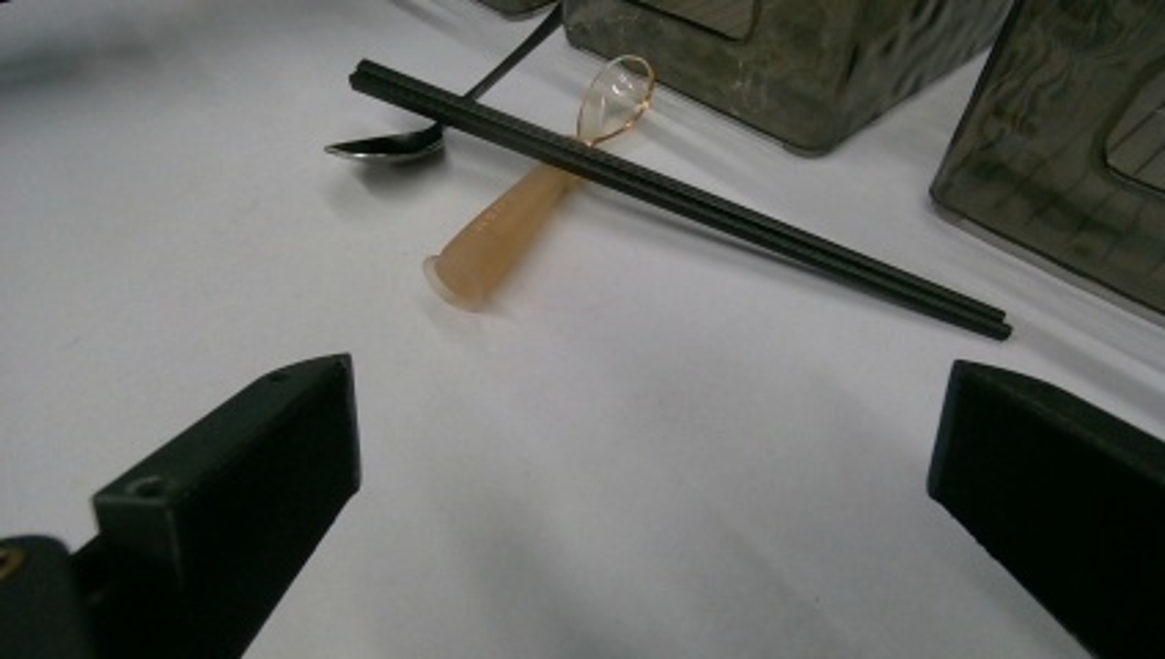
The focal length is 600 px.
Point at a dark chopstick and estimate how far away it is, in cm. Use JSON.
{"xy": [377, 81], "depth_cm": 22.4}
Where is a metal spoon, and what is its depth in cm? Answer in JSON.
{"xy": [394, 149], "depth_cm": 22.4}
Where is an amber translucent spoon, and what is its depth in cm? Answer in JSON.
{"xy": [482, 253], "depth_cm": 18.0}
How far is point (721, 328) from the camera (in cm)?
16.8
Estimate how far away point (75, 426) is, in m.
0.168
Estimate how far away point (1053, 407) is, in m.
0.073
